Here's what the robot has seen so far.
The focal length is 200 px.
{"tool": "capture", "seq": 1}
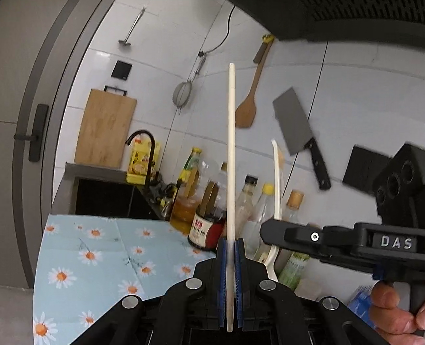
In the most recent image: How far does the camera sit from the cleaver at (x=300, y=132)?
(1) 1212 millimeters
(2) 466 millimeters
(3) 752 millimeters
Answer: (2) 466 millimeters
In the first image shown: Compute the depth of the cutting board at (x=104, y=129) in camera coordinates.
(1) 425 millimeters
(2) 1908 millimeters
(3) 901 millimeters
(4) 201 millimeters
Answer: (3) 901 millimeters
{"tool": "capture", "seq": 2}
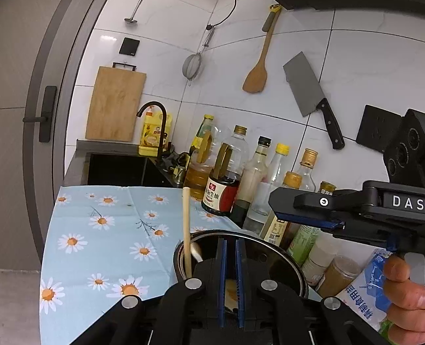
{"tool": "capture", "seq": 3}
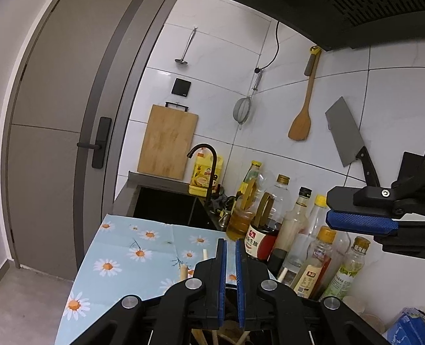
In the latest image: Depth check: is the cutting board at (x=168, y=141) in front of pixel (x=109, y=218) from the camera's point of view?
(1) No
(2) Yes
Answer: (1) No
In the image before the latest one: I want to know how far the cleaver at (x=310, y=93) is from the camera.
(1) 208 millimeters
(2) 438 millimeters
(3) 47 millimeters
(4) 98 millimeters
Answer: (2) 438 millimeters
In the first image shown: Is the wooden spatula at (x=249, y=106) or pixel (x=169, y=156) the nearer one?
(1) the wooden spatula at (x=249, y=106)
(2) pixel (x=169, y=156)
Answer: (1) the wooden spatula at (x=249, y=106)
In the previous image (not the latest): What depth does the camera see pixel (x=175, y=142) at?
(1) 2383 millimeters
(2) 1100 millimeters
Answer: (2) 1100 millimeters
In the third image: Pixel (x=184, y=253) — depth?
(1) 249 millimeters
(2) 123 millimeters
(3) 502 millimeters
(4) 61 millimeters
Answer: (3) 502 millimeters
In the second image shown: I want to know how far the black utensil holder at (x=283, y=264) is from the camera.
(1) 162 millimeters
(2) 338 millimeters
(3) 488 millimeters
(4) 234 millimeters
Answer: (1) 162 millimeters
